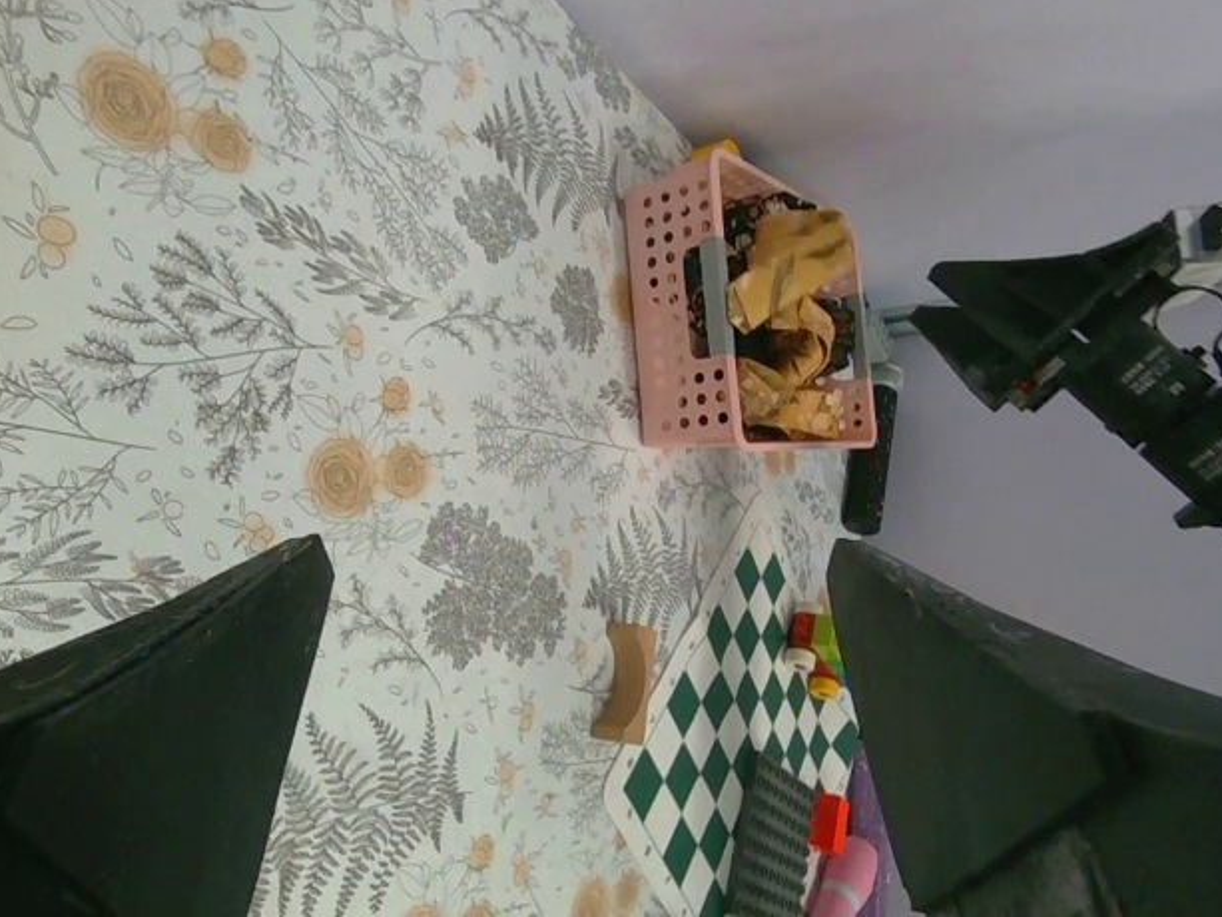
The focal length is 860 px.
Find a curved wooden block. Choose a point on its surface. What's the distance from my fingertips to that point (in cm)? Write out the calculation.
Where the fingertips would meet: at (571, 556), depth ≈ 14.9 cm
Curved wooden block: at (618, 726), depth ≈ 55.5 cm
Forward = object depth - fingertip depth = 55.5 - 14.9 = 40.6 cm
Right of the fingertips ≈ 2.5 cm
Down from the fingertips ≈ 16.2 cm
Straight-line distance = sqrt(forward^2 + right^2 + down^2) = sqrt(40.6^2 + 2.5^2 + 16.2^2) = 43.8 cm
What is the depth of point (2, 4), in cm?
30.9
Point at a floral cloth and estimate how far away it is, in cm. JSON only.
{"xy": [313, 150], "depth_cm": 41.7}
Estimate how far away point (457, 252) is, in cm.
49.1
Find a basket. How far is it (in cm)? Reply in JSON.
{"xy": [670, 210], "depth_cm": 61.1}
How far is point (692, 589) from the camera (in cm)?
67.2
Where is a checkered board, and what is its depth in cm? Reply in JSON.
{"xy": [736, 712], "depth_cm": 70.9}
